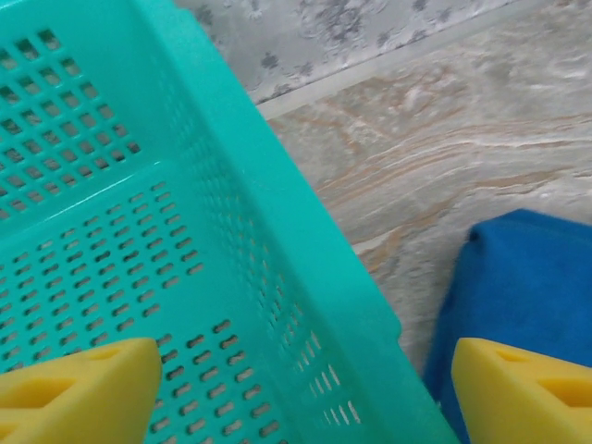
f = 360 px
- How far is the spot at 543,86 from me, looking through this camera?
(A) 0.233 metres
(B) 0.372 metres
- (A)
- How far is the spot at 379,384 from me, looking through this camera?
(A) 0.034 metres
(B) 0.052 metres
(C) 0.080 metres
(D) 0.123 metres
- (C)
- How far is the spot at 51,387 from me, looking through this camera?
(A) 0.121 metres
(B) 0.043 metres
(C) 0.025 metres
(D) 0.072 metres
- (D)
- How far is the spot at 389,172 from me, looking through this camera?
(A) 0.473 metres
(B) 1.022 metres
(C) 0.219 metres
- (C)
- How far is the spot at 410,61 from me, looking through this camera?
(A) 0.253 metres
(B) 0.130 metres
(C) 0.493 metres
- (A)
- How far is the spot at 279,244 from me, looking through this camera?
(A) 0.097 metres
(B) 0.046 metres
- (A)
